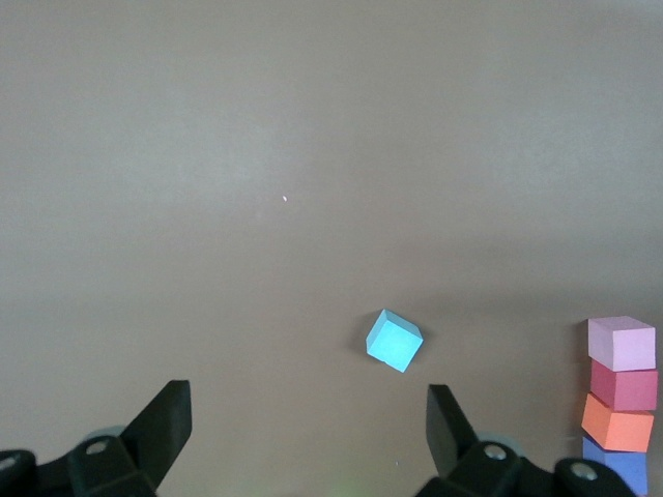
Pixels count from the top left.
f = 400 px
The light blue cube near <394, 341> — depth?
around 0.58 meters
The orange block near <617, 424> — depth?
around 0.59 meters
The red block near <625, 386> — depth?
around 0.58 meters
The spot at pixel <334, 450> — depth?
around 0.67 meters
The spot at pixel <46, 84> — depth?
around 0.61 meters
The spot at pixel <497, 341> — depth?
around 0.64 meters
